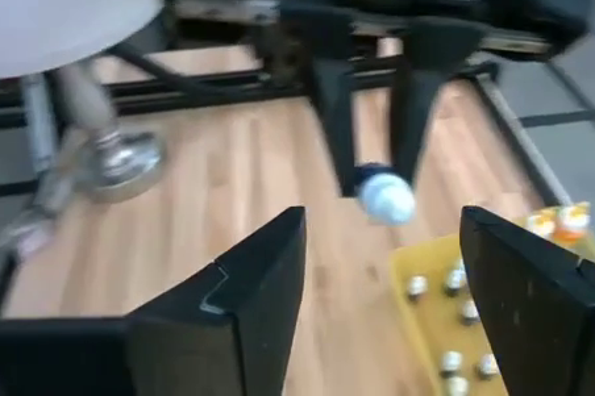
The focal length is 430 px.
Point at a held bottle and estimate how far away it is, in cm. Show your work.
Position in the image: (382, 196)
Edge pixels: (364, 211), (411, 188)
Size in the image = √((411 − 364)² + (211 − 188)²) = 52 px
Actual size ≈ 1.9 cm
Distance = focal length × actual size ÷ size in the image = 430 × 1.9 ÷ 52 = 15.7 cm
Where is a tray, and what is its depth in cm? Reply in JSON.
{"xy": [437, 315], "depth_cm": 52.0}
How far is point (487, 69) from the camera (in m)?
0.829
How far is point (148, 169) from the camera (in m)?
0.629
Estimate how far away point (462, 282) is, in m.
0.517
